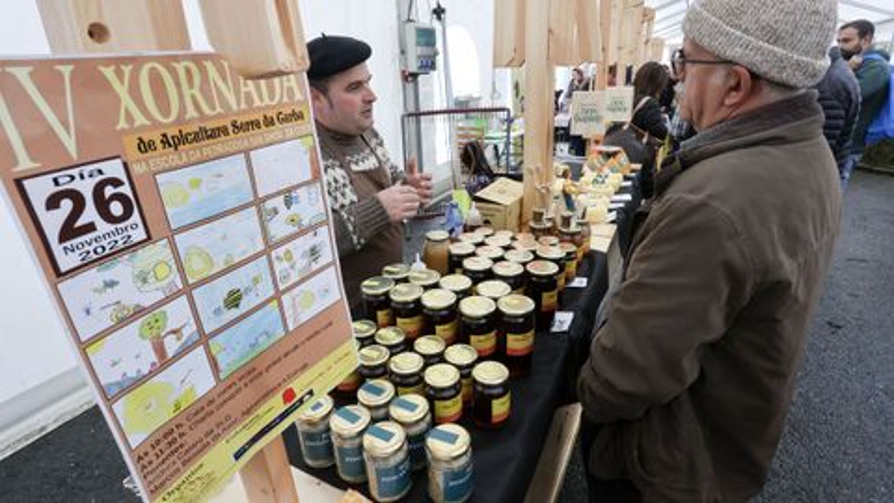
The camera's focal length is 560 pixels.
point-to-point distance the cardboard box located at x=501, y=203–the jacket collar located at x=747, y=133: 0.931m.
the jar with yellow lid located at x=516, y=332 real-world length: 0.144m.
the man's eyeglasses depth (from camera): 0.988m.
d(the jar with yellow lid located at x=516, y=332, the man wearing black beret located at x=360, y=163): 0.701m.
